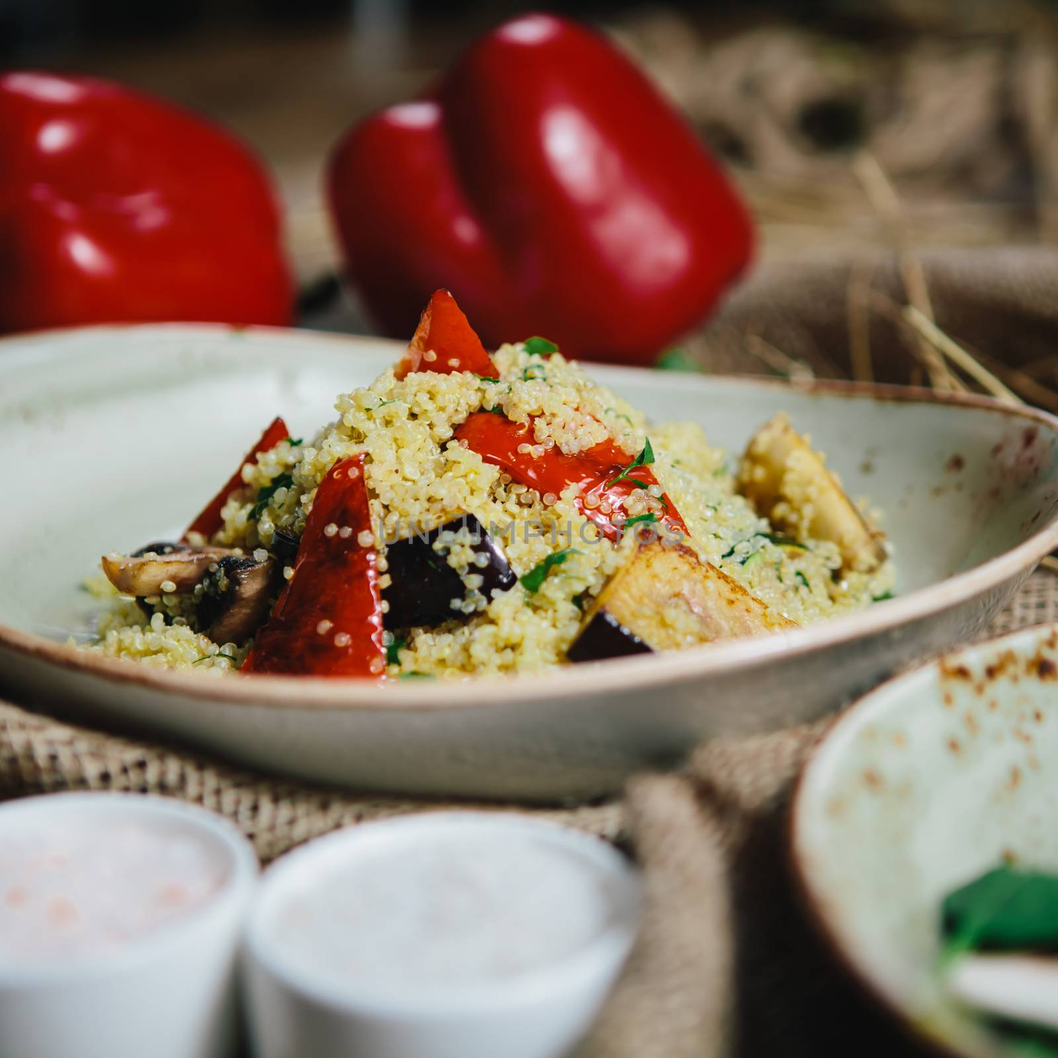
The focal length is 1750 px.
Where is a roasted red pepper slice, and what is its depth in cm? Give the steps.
Position in the image: (563, 469)
Edges: (459, 426), (686, 526)
Size in the image = √((686 - 459)² + (526 - 426)²) = 248 px
Physical size ≈ 3.7 cm
Depth = focal length · physical size / size in the image = 1750 · 3.7 / 248 = 26.1 cm
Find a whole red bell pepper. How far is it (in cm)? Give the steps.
Position in the image: (541, 198)
Edges: (331, 160), (750, 239)
Size in the image = √((750 - 331)² + (239 - 160)²) = 426 px
Physical size ≈ 10.7 cm
Depth = focal length · physical size / size in the image = 1750 · 10.7 / 426 = 44.0 cm
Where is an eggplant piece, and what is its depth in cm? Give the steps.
Position in the image: (669, 606)
Edges: (584, 617), (791, 621)
Size in the image = √((791 - 584)² + (621 - 617)²) = 207 px
Physical size ≈ 2.9 cm
Depth = focal length · physical size / size in the image = 1750 · 2.9 / 207 = 24.5 cm
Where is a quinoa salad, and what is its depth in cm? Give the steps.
Position in the image: (490, 532)
Edges: (103, 558), (865, 507)
Size in the image = √((865 - 103)² + (558 - 507)²) = 764 px
Physical size ≈ 11.5 cm
Depth = focal length · physical size / size in the image = 1750 · 11.5 / 764 = 26.3 cm
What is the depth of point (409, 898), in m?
0.206
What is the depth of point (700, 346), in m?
0.450
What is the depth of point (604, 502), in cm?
26.2
